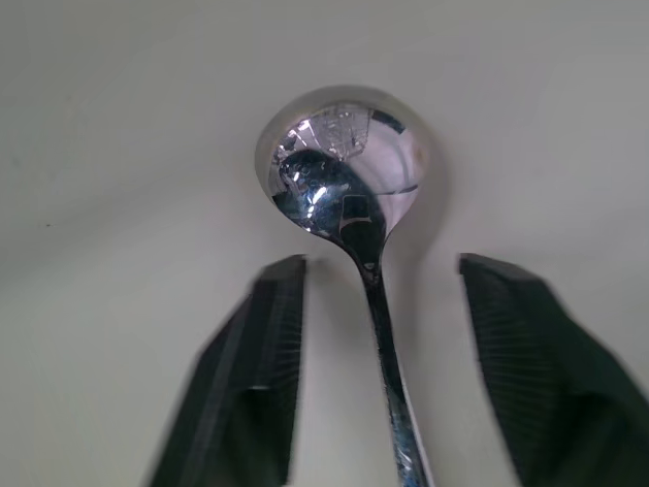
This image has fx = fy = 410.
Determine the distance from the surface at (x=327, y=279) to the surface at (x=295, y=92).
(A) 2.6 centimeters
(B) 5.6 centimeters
(B)

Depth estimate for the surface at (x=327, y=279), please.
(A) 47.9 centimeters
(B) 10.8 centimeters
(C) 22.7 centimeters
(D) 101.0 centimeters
(B)

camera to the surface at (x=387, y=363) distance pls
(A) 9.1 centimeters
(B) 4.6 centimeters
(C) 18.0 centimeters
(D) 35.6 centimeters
(A)

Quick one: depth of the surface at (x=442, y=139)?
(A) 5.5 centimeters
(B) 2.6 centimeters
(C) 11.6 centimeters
(C)

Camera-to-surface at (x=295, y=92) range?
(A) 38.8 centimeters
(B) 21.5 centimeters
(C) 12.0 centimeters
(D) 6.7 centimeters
(C)

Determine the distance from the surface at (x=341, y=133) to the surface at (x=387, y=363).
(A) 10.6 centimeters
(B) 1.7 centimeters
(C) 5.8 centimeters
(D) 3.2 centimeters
(C)

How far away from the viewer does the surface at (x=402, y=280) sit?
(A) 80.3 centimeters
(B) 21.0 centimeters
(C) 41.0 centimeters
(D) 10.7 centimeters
(D)

